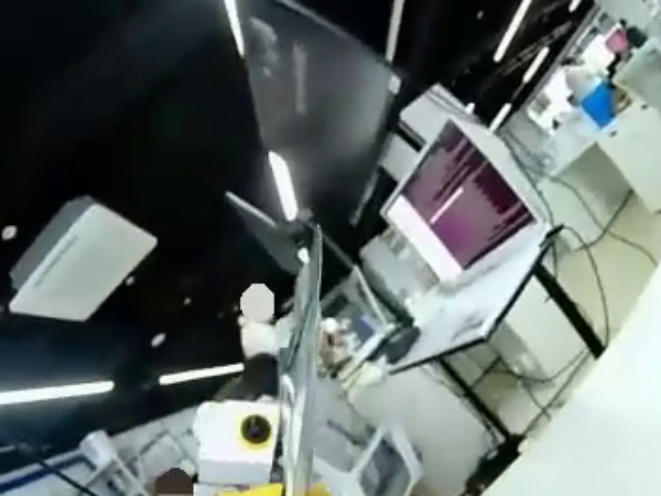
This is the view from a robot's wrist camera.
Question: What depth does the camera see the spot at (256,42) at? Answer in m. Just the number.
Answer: 0.67

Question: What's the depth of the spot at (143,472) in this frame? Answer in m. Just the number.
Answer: 4.35

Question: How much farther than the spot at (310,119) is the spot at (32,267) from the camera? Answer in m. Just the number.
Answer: 1.29

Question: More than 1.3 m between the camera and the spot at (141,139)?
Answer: Yes.

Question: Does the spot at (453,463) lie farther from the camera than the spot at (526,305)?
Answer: No.

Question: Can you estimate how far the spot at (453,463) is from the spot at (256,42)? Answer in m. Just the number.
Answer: 1.67

